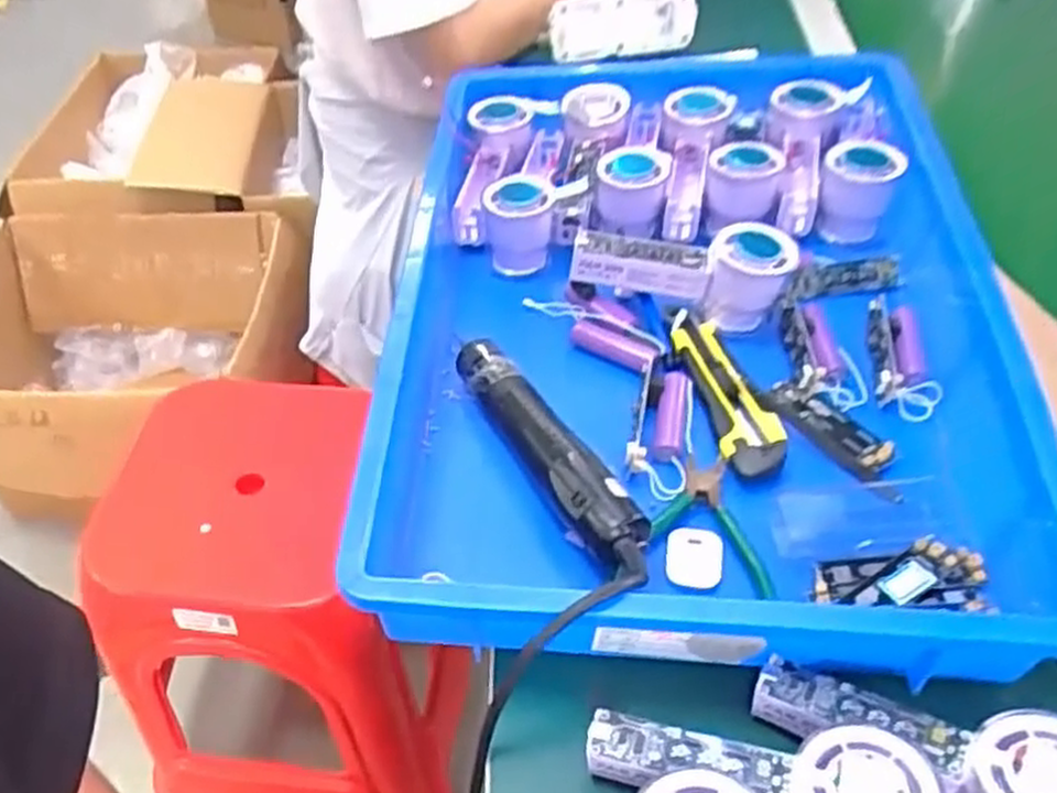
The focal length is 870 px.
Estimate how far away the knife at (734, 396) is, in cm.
57.6
